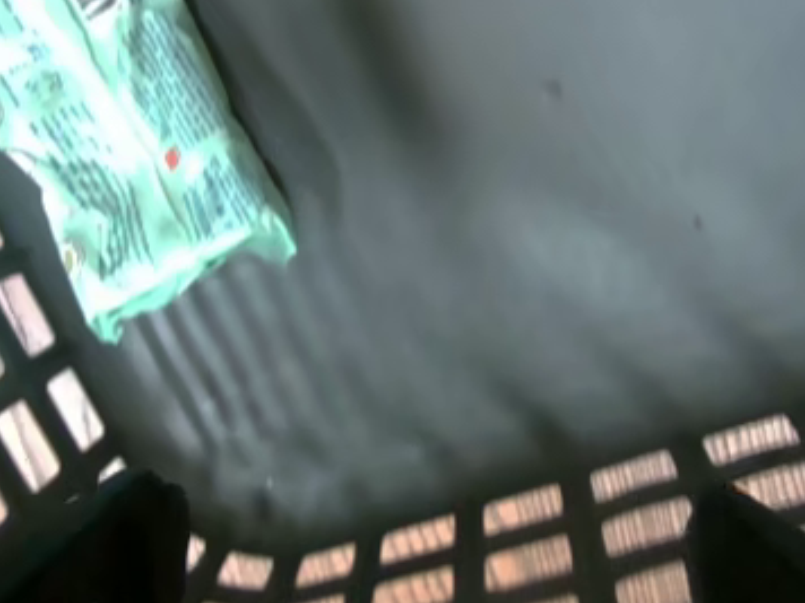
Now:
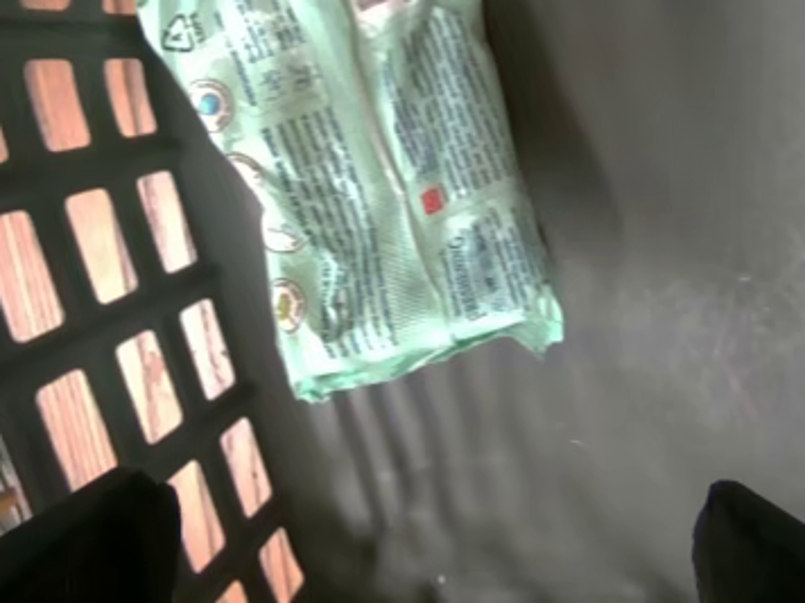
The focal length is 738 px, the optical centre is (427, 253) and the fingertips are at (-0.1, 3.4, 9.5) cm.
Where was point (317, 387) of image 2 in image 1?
[109, 321]
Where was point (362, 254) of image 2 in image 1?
[126, 209]
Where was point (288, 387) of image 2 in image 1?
[92, 331]
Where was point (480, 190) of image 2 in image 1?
[202, 143]
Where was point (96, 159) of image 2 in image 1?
out of view
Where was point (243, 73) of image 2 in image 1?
[5, 83]
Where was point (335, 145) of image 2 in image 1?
[91, 129]
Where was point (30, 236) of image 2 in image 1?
out of view
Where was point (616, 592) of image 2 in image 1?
[400, 455]
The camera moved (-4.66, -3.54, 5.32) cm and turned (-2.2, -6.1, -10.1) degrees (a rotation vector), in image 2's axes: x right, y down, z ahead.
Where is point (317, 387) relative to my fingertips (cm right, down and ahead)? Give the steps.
Same point in image 1: (109, 321)
Lens distortion: small
Without the rotation = (109, 321) rotated by (2.2, 6.1, 10.1) degrees = (194, 243)
Disparity in y = 243 - 387 = -144 px
Pixels from centre = 243 - 253 = -10 px
Depth = (focal length * move down - pixels from centre * move ahead) / disparity = (738 * (-3.54) - (-10) * 5.32) / (-144) = (-2612.52 - (-53.2)) / (-144) = -2559.32 / (-144) = 17.8 cm
Right of the camera = (x - centre x) * depth / focal length = (317 - 427) * 17.8 / 738 = -2.7 cm
Down from the camera = (y - centre y) * depth / focal length = (387 - 253) * 17.8 / 738 = 3.2 cm
Offset = (right, down, depth) - fingertips = (-2.7, 3.2, 17.8) - (-0.1, 3.4, 9.5) = (-2.6, -0.2, 8.3) cm
Would the fingertips close on that exact spot? no
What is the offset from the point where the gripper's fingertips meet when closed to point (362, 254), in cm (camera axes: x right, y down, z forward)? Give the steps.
Same point in image 1: (126, 209)
Lens distortion: small
Without the rotation = (126, 209) rotated by (2.2, 6.1, 10.1) degrees = (227, 139)
Disparity in x = 227 - 362 = -135 px
Pixels from centre = 227 - 427 = -200 px
Depth = (focal length * move right - pixels from centre * move ahead) / disparity = (738 * (-4.66) - (-200) * 5.32) / (-135) = (-3439.08 - (-1064)) / (-135) = -2375.08 / (-135) = 17.6 cm
Right of the camera = (x - centre x) * depth / focal length = (362 - 427) * 17.6 / 738 = -1.6 cm
Down from the camera = (y - centre y) * depth / focal length = (254 - 253) * 17.6 / 738 = 0.0 cm
Offset = (right, down, depth) - fingertips = (-1.6, 0.0, 17.6) - (-0.1, 3.4, 9.5) = (-1.5, -3.4, 8.1) cm
Would the fingertips close on that exact spot? no
